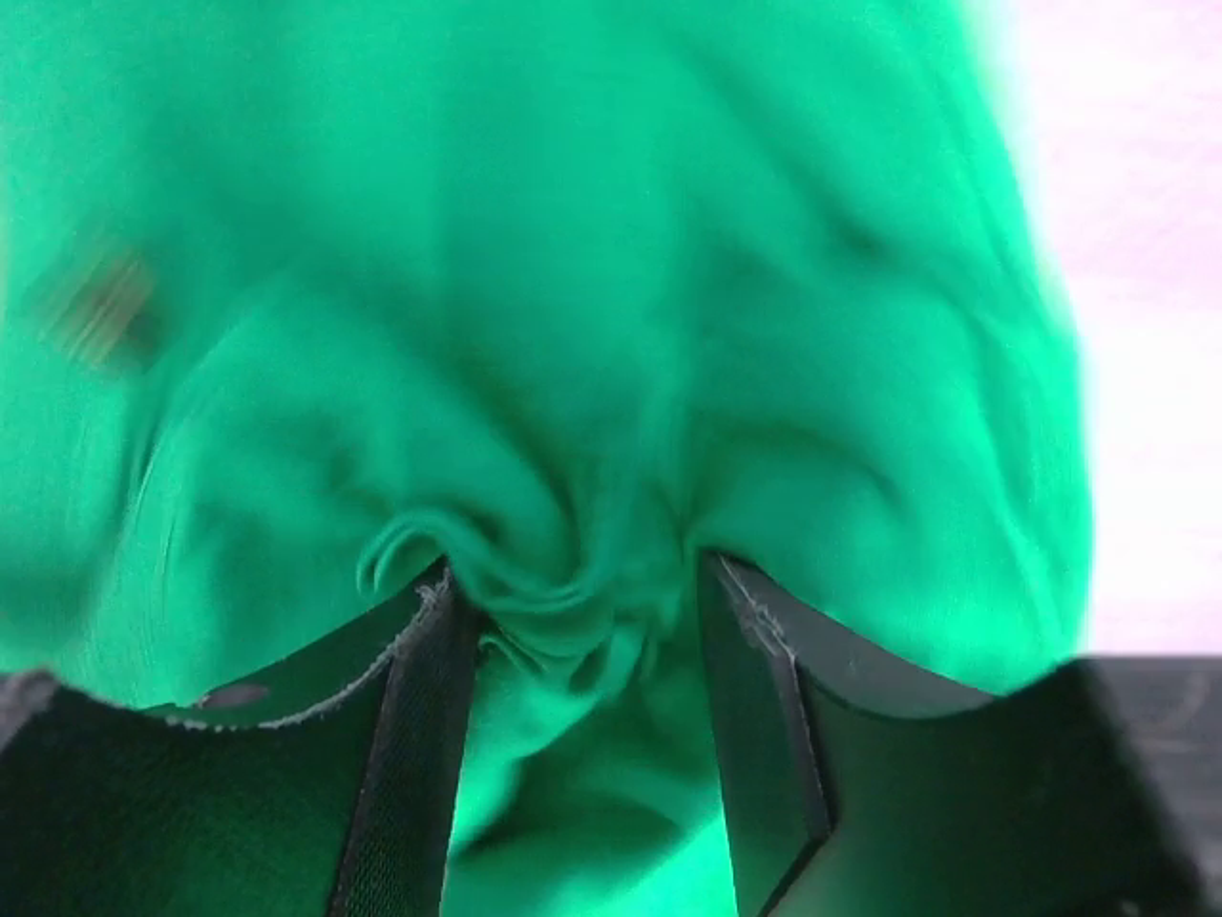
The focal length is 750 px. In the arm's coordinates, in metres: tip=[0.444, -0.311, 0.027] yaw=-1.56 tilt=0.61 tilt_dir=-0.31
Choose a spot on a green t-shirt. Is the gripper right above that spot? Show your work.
Green t-shirt: at (575, 287)
Where the gripper would land: (595, 554)
Offset right in the picture ≈ -0.002 m
Offset up in the picture ≈ 0.051 m
Picture right, in the arm's axes = (cos(yaw), sin(yaw)) = (cos(-1.56), sin(-1.56)) = (0.011, -1.000)
Picture up, in the arm's axes = (-sin(yaw), cos(yaw)) = (1.000, 0.011)
Move = offset right × picture right + offset up × picture up = -0.002 × (0.011, -1.000) + 0.051 × (1.000, 0.011) = (0.051, 0.003) m
Target = tip + move = (0.444, -0.311) + (0.051, 0.003) = (0.495, -0.308) m
Distance to move = √(0.051² + 0.003²) = 0.051 m
Lined up (within 0.02 m)? 0.051 ≥ 0.02, so no
